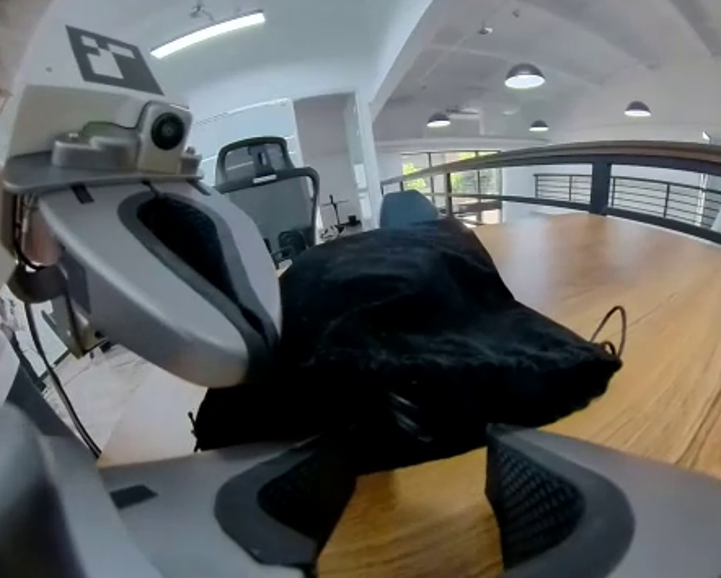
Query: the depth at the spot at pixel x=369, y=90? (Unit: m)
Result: 2.990m
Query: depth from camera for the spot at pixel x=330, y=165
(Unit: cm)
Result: 468.9cm
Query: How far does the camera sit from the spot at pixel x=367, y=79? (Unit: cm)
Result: 292.6cm
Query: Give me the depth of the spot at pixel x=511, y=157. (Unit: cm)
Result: 94.5cm
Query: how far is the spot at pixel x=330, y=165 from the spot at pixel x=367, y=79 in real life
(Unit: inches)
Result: 76.3in
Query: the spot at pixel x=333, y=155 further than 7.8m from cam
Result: No
